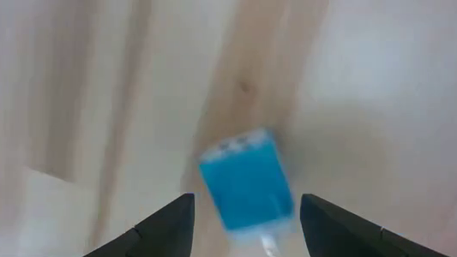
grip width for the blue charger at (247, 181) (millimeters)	31
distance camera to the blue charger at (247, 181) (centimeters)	11.2
